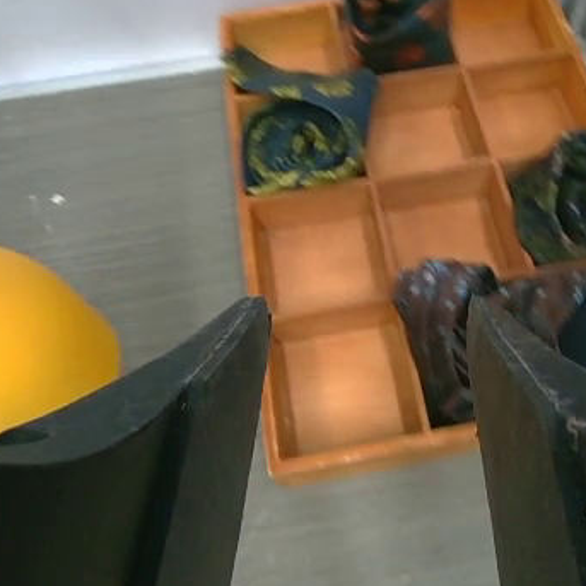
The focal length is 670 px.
if the hand moves 10 cm straight ahead, does it still fall short of the brown compartmented wooden tray @ (325, 250)
Reply YES or NO.
YES.

left or right of the jaws: the brown compartmented wooden tray @ (325, 250)
Reply in plain English.
For the brown compartmented wooden tray @ (325, 250), it's left.

